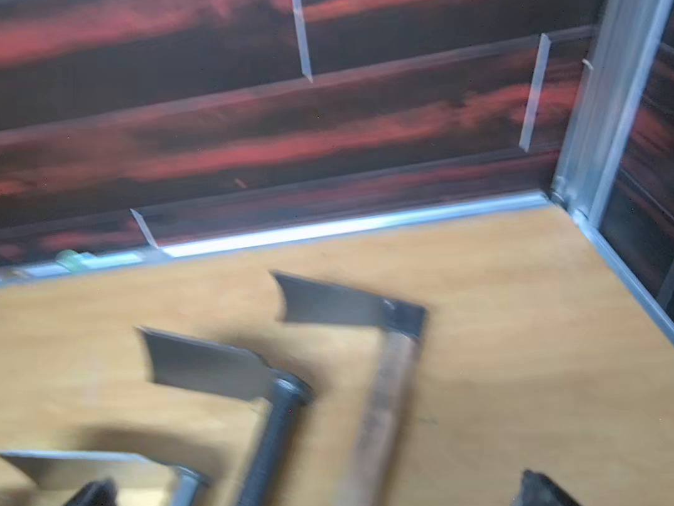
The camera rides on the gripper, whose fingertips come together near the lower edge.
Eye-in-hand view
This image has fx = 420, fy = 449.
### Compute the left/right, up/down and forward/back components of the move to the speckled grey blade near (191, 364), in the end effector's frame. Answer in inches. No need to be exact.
Move 3 in left, 5 in down and 7 in forward.

